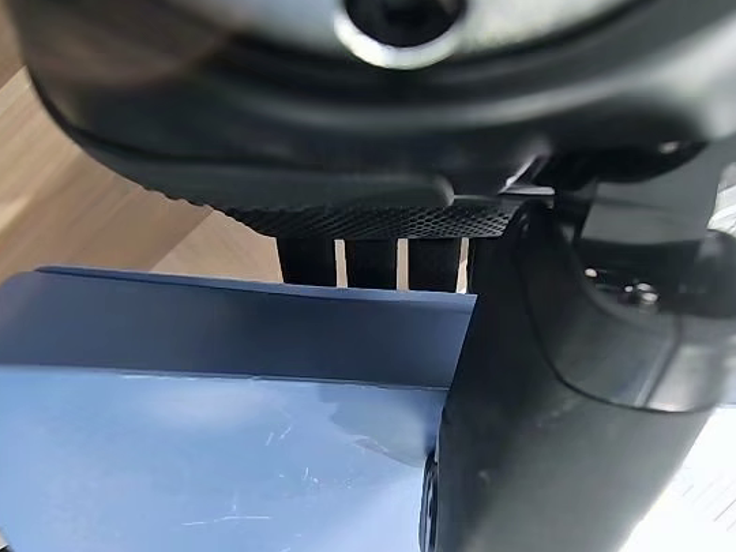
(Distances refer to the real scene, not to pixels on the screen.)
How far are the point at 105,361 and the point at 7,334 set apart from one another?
2.3 cm

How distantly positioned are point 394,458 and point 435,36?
0.09m

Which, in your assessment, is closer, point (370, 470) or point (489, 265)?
point (489, 265)

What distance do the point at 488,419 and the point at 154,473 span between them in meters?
0.09

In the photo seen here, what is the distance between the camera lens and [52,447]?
0.343 feet

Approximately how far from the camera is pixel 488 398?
0.07m

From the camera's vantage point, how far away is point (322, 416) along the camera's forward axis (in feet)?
0.32

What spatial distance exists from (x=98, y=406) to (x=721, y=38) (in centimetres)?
13.0

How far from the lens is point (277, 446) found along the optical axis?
10.2cm

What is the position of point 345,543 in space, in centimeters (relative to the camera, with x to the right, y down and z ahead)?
(-0.7, 8.2, 12.3)

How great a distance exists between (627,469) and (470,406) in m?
0.03

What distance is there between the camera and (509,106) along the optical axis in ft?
0.16

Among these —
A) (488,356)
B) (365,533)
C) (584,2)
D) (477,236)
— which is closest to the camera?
(584,2)

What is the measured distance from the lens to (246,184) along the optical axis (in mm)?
64

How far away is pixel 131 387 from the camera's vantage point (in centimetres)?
10.1

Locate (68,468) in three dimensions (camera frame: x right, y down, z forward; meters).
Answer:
(-0.074, 0.048, 0.108)

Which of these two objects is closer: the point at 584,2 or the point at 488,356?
the point at 584,2

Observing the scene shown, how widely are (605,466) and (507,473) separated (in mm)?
15

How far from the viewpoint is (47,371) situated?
0.10 meters

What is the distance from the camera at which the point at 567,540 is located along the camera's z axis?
0.07 meters

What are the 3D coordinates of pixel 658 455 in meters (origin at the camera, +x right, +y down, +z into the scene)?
(0.043, 0.026, 0.056)

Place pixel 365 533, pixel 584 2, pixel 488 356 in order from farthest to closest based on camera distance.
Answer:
1. pixel 365 533
2. pixel 488 356
3. pixel 584 2

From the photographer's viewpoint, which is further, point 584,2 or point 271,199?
point 271,199
